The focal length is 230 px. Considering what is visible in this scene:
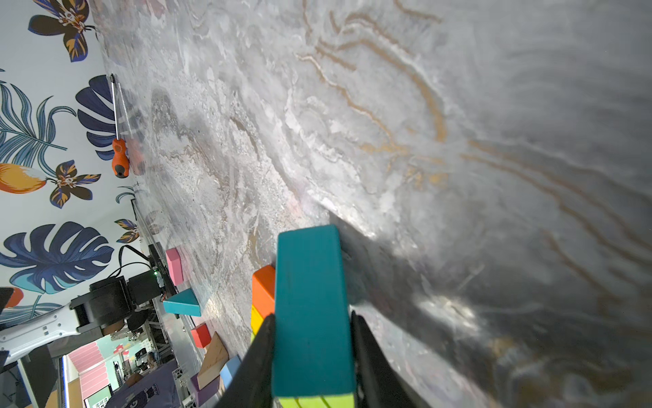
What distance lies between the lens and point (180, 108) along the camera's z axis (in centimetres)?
20.7

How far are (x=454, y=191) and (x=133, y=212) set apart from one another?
2.927 ft

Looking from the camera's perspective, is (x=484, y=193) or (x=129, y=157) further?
(x=129, y=157)

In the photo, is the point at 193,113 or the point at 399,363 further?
the point at 193,113

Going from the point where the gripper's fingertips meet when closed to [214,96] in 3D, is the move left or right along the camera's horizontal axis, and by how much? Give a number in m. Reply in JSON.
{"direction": "left", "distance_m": 0.071}

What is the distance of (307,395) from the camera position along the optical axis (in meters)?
0.074

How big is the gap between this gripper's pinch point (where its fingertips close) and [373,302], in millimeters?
27

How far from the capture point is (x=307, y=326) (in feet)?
0.277

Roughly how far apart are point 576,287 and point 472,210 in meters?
0.027

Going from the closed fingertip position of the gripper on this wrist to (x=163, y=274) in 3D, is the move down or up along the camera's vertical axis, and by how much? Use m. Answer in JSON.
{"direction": "down", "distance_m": 0.108}

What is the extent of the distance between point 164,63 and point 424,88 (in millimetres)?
238

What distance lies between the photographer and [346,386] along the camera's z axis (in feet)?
0.240

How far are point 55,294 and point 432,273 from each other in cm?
103.8

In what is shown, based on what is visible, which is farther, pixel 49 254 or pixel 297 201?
pixel 49 254

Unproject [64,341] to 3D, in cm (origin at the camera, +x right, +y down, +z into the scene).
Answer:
(-51.1, 27.0, 46.2)

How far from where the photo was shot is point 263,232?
6.09 inches

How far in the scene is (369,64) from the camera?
7.7 centimetres

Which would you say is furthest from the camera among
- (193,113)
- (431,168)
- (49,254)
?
(49,254)

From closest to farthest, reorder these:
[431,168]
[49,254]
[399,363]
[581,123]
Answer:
[581,123] → [431,168] → [399,363] → [49,254]

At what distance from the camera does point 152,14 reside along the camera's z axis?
200 millimetres

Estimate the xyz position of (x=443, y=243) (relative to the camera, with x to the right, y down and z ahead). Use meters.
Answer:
(0.042, 0.013, 0.074)

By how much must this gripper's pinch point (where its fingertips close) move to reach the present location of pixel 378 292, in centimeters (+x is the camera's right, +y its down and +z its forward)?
(2.6, -1.4, 0.2)

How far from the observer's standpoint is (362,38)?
0.252ft

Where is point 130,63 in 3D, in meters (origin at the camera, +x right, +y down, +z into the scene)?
(-0.239, -0.164, 0.294)

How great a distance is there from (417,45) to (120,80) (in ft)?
1.601

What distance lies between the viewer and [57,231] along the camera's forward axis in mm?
611

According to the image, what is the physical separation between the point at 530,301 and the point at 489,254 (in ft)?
0.046
